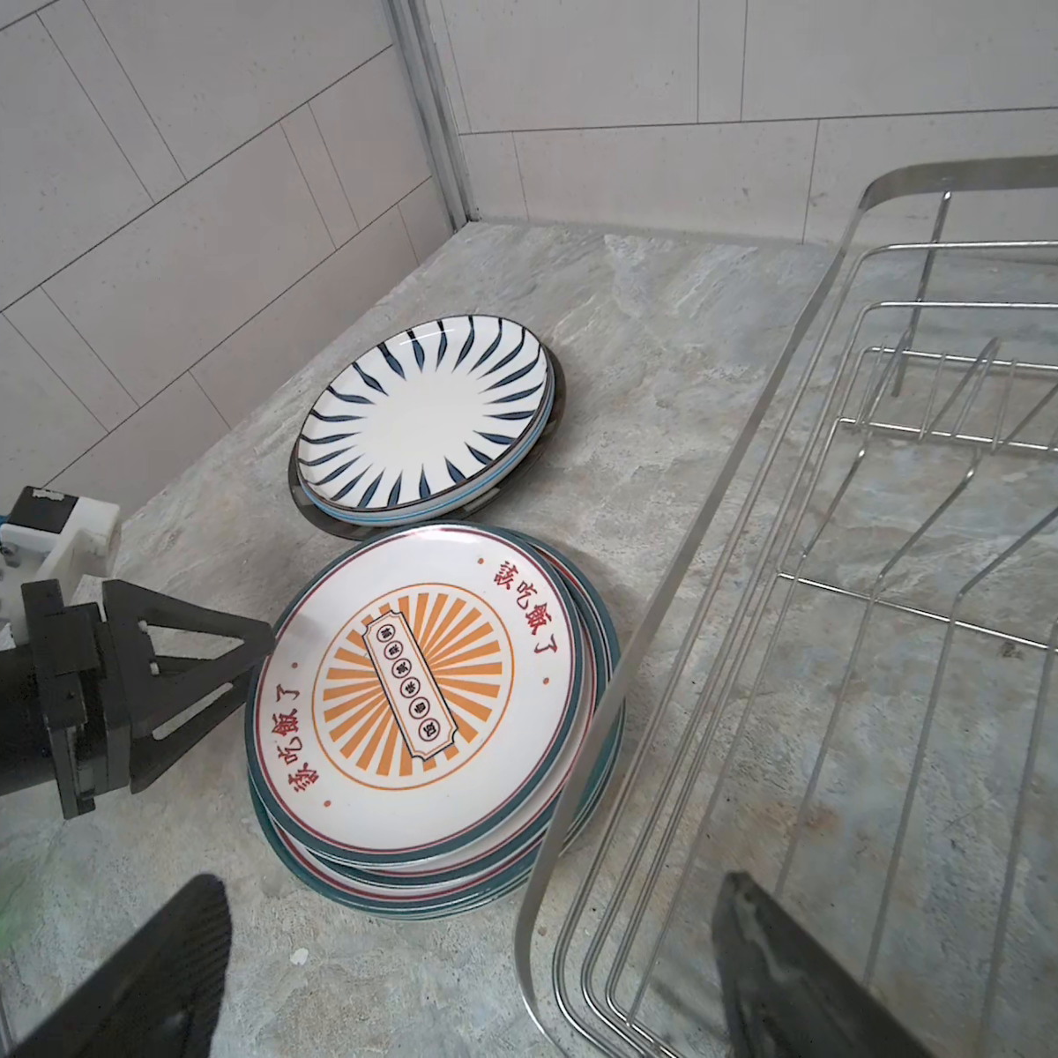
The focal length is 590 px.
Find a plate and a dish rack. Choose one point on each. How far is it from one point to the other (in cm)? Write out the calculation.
Plate: at (406, 740), depth ≈ 30.3 cm
Dish rack: at (982, 644), depth ≈ 26.5 cm
Offset across the image ≈ 26.6 cm
Depth offset = 30.3 − 26.5 = 3.8 cm
Distance = √(offset across the image² + depth offset²) = √(26.6² + 3.8²) = 26.9 cm
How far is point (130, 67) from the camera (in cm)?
49.2
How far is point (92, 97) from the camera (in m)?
0.482
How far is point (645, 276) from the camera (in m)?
0.519
